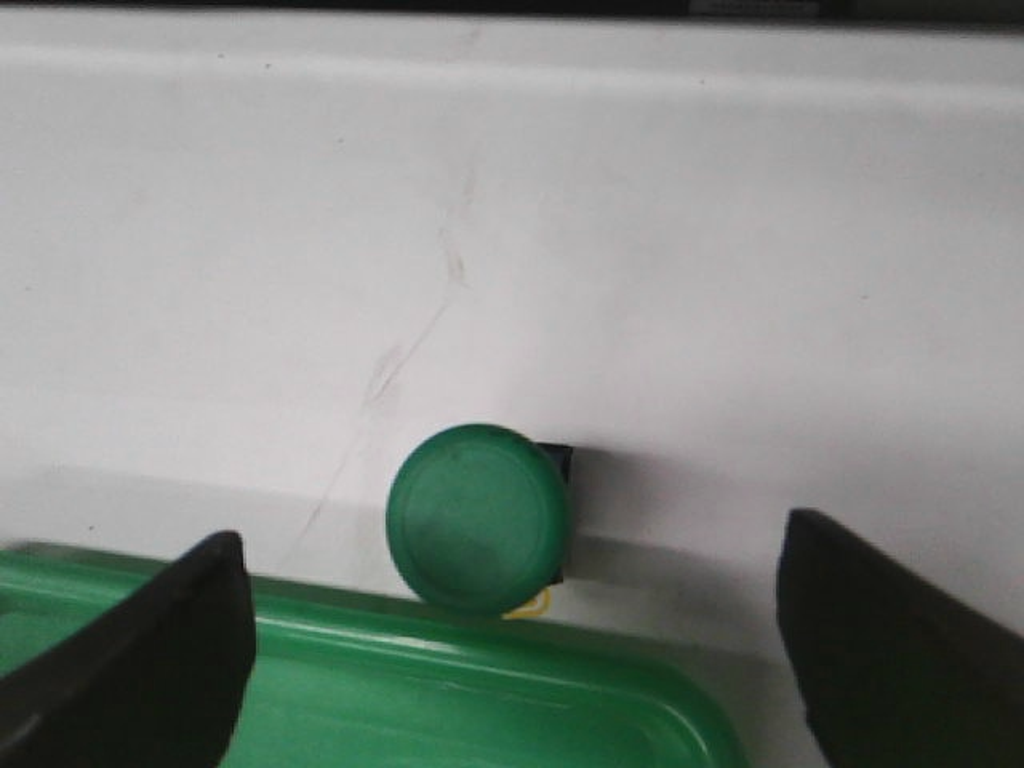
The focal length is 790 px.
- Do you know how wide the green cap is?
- About 3.8cm.
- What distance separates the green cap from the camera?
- About 16.4cm.
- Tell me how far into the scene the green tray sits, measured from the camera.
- About 23.4cm.
